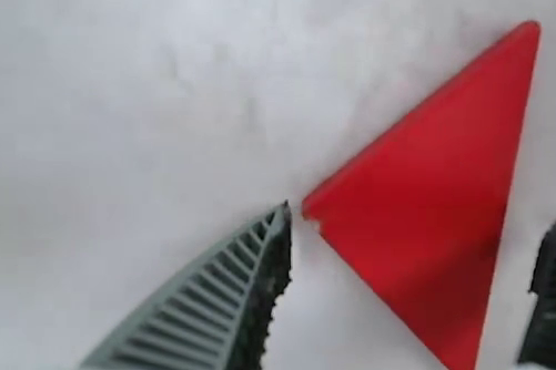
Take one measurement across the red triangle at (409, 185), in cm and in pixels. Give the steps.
Actual size ≈ 4.2 cm
Edge pixels: (337, 171), (507, 204)
Size in the image = √((507 − 337)² + (204 − 171)²) = 173 px
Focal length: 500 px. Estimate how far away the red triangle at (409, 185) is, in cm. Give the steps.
Distance = focal length × actual size / size in the image = 500 × 4.2 / 173 = 12.1 cm
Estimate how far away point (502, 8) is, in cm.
11.8
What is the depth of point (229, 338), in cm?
8.6
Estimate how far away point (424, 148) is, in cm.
11.6
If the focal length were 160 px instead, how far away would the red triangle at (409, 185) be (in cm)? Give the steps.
Distance = focal length × actual size / size in the image = 160 × 4.2 / 173 = 3.9 cm
